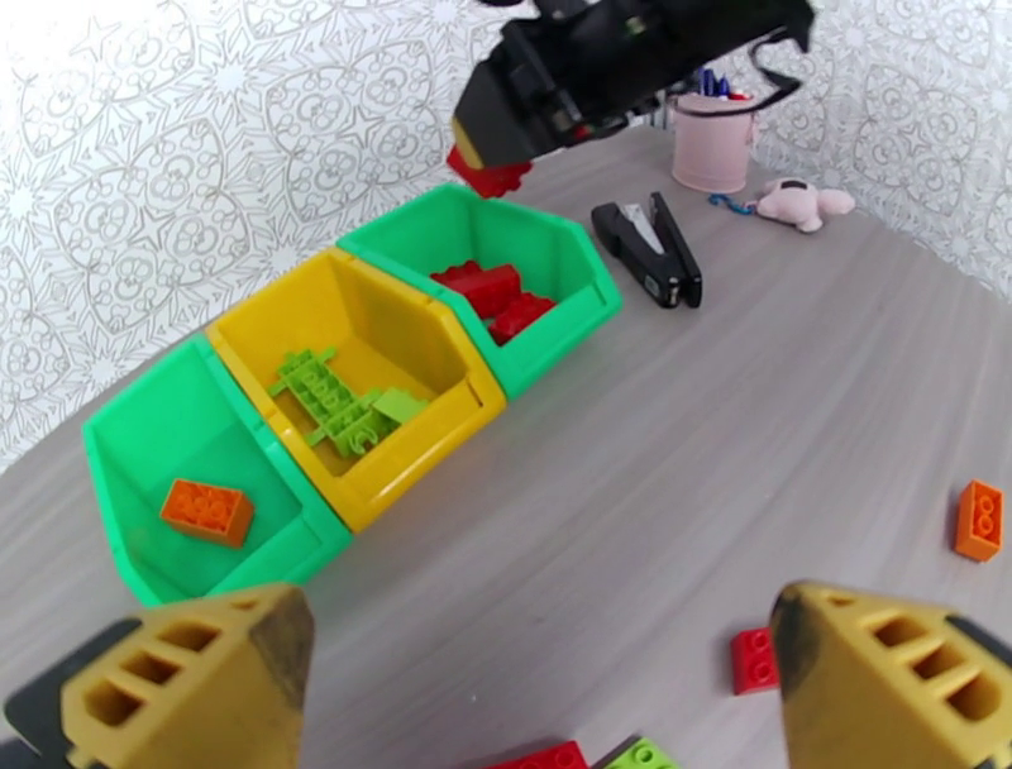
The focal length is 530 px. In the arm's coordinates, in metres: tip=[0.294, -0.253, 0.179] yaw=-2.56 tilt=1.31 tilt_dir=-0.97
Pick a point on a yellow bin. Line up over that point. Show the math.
Yellow bin: at (395, 338)
Going straight down, the gripper lands at: (552, 732)
Error right in the image: about -0.101 m
Error up in the image: about 0.246 m
Image right, in the arm's axes = (cos(yaw), sin(yaw)) = (cos(-2.56), sin(-2.56)) = (-0.836, -0.549)
Image up, in the arm's axes = (-sin(yaw), cos(yaw)) = (0.549, -0.836)
Move = error right * image right + error up * image up = -0.101 * (-0.836, -0.549) + 0.246 * (0.549, -0.836) = (0.219, -0.150) m
Goal = tip + move = (0.294, -0.253) + (0.219, -0.150) = (0.513, -0.403) m
Distance to move = sqrt(0.219^2 + (-0.150)^2) = 0.265 m
Already lined up (within 0.02 m)? 0.265 >= 0.02, so no
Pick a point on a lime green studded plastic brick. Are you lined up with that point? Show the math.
Lime green studded plastic brick: at (644, 754)
Going straight down, the gripper lands at: (552, 732)
Error right in the image: about 0.042 m
Error up in the image: about -0.017 m
Image right, in the arm's axes = (cos(yaw), sin(yaw)) = (cos(-2.56), sin(-2.56)) = (-0.836, -0.549)
Image up, in the arm's axes = (-sin(yaw), cos(yaw)) = (0.549, -0.836)
Move = error right * image right + error up * image up = 0.042 * (-0.836, -0.549) + (-0.017) * (0.549, -0.836) = (-0.044, -0.009) m
Goal = tip + move = (0.294, -0.253) + (-0.044, -0.009) = (0.250, -0.262) m
Distance to move = sqrt((-0.044)^2 + (-0.009)^2) = 0.045 m
Lined up (within 0.02 m)? 0.045 >= 0.02, so no
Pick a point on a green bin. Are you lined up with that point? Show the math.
Green bin: at (448, 228)
Going straight down, the gripper lands at: (552, 732)
Error right in the image: about -0.075 m
Error up in the image: about 0.370 m
Image right, in the arm's axes = (cos(yaw), sin(yaw)) = (cos(-2.56), sin(-2.56)) = (-0.836, -0.549)
Image up, in the arm's axes = (-sin(yaw), cos(yaw)) = (0.549, -0.836)
Move = error right * image right + error up * image up = -0.075 * (-0.836, -0.549) + 0.370 * (0.549, -0.836) = (0.266, -0.268) m
Goal = tip + move = (0.294, -0.253) + (0.266, -0.268) = (0.560, -0.521) m
Distance to move = sqrt(0.266^2 + (-0.268)^2) = 0.378 m
Lined up (within 0.02 m)? 0.378 >= 0.02, so no
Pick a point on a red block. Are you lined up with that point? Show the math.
Red block: at (753, 658)
Going straight down, the gripper lands at: (552, 732)
Error right in the image: about 0.098 m
Error up in the image: about 0.024 m
Image right, in the arm's axes = (cos(yaw), sin(yaw)) = (cos(-2.56), sin(-2.56)) = (-0.836, -0.549)
Image up, in the arm's axes = (-sin(yaw), cos(yaw)) = (0.549, -0.836)
Move = error right * image right + error up * image up = 0.098 * (-0.836, -0.549) + 0.024 * (0.549, -0.836) = (-0.069, -0.074) m
Goal = tip + move = (0.294, -0.253) + (-0.069, -0.074) = (0.225, -0.327) m
Distance to move = sqrt((-0.069)^2 + (-0.074)^2) = 0.101 m
Lined up (within 0.02 m)? 0.101 >= 0.02, so no
